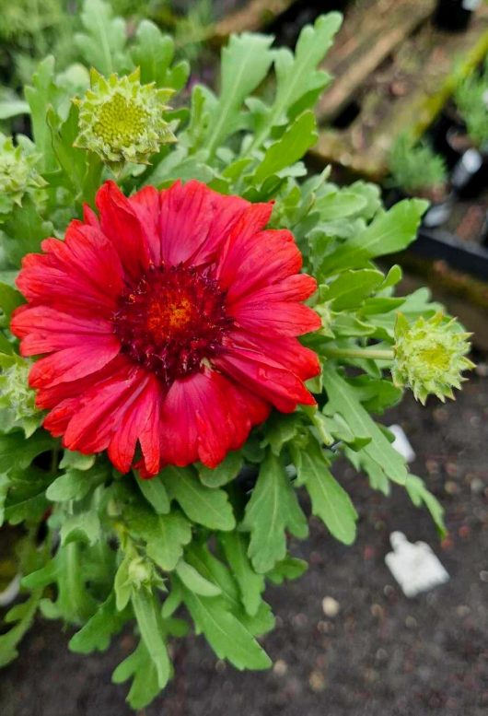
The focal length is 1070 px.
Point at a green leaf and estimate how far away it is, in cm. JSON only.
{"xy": [298, 74], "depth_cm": 37.3}
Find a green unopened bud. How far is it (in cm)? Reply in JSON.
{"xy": [122, 119], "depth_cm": 29.4}
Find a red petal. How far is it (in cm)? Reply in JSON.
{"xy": [206, 419], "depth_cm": 29.5}
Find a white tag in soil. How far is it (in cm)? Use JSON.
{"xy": [413, 565], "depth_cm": 51.8}
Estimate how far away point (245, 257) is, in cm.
29.5
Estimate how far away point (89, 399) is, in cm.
28.6
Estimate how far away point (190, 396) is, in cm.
29.8
